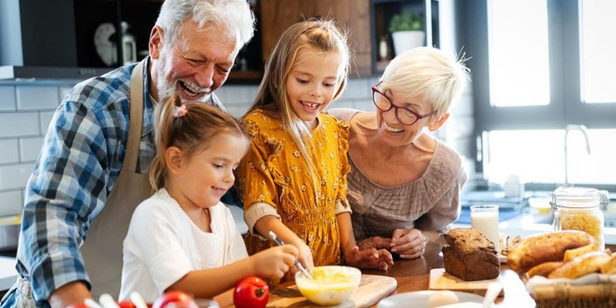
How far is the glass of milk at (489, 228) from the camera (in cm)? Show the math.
Endpoints: (496, 205), (498, 252)
Physical size ≈ 14.1 cm
Apparent size = √((498 − 496)² + (252 − 205)²) = 47 px
Focal length ≈ 720 px
Depth = focal length × physical size / apparent size = 720 × 14.1 / 47 = 216.0 cm
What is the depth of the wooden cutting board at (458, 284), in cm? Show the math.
Endpoints: (429, 274), (496, 281)
Physical size ≈ 17.4 cm
Apparent size = √((496 − 429)² + (281 − 274)²) = 67 px
Depth = focal length × physical size / apparent size = 720 × 17.4 / 67 = 187.0 cm
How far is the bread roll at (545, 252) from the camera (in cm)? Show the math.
Endpoints: (507, 263), (591, 235)
Physical size ≈ 19.8 cm
Apparent size = √((591 − 507)² + (263 − 235)²) = 89 px
Depth = focal length × physical size / apparent size = 720 × 19.8 / 89 = 160.2 cm
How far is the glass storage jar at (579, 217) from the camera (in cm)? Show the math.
Endpoints: (601, 190), (601, 249)
Physical size ≈ 15.3 cm
Apparent size = 249 − 190 = 59 px
Depth = focal length × physical size / apparent size = 720 × 15.3 / 59 = 186.7 cm
